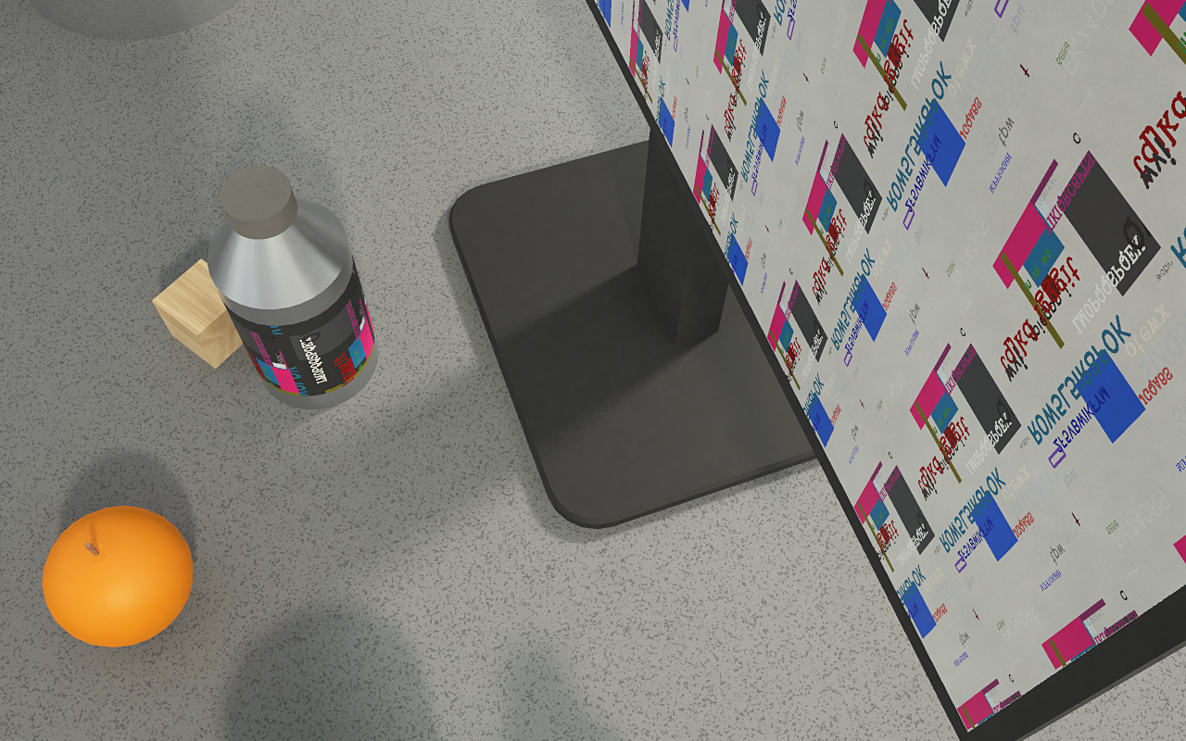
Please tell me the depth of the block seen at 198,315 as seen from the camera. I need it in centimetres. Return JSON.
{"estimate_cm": 56.8}
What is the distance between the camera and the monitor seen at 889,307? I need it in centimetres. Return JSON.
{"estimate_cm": 32.0}
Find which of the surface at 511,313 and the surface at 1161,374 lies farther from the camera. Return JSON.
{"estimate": "surface at 511,313"}
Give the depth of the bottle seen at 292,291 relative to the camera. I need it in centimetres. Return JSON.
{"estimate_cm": 49.5}
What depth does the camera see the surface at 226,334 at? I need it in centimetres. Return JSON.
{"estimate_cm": 58.2}
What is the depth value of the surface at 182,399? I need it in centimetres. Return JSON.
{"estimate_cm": 58.2}
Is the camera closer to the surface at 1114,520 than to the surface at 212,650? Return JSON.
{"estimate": true}
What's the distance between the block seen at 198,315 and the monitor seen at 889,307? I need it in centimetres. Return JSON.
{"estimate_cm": 37.8}
